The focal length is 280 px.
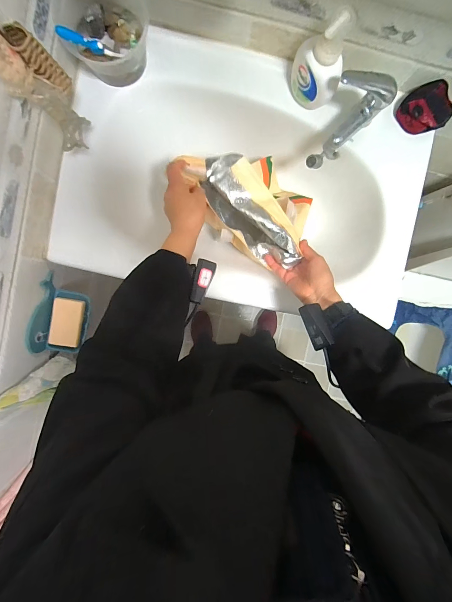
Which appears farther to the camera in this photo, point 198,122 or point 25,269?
point 198,122

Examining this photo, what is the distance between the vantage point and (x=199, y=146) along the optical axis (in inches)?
25.82

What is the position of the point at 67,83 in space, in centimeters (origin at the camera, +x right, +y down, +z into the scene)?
(-23.5, -32.2, 41.5)

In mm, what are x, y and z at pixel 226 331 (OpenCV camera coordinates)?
(3, 153, 1393)

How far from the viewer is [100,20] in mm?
491

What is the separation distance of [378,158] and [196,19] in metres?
0.429

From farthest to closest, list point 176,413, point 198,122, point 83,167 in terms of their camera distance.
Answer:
point 198,122, point 83,167, point 176,413

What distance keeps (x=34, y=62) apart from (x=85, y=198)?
0.766 ft

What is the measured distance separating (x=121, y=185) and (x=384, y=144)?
54.4 centimetres

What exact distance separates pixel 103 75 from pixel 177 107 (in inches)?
5.84

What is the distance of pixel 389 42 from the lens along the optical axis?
0.473 metres

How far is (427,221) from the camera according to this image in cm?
84.6

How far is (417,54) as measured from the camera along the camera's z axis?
48.6 centimetres

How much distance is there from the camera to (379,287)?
0.600m

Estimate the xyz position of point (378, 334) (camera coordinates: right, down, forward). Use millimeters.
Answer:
(229, 51, 419)

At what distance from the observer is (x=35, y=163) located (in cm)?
47.4

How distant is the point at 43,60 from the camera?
359mm

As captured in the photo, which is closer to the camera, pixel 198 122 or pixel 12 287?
pixel 12 287

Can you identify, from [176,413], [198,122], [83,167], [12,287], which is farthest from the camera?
[198,122]

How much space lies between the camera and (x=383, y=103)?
0.477 meters

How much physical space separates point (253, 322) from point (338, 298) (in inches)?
37.20

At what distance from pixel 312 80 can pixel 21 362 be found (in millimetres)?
734

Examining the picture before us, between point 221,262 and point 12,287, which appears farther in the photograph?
point 221,262
